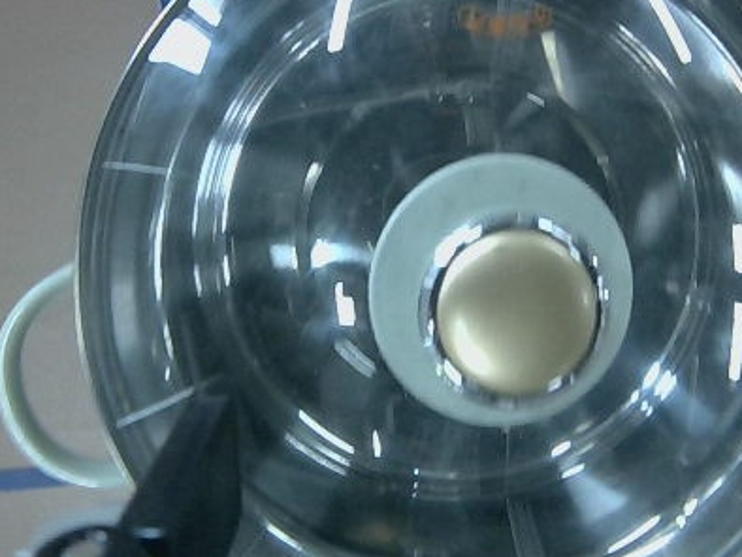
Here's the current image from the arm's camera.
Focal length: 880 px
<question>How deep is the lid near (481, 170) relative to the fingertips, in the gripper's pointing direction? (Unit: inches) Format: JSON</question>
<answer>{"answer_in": 2.4}</answer>
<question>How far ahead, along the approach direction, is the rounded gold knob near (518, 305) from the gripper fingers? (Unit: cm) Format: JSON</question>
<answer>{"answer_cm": 4.6}</answer>
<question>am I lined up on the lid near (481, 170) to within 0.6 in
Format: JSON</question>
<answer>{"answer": false}</answer>
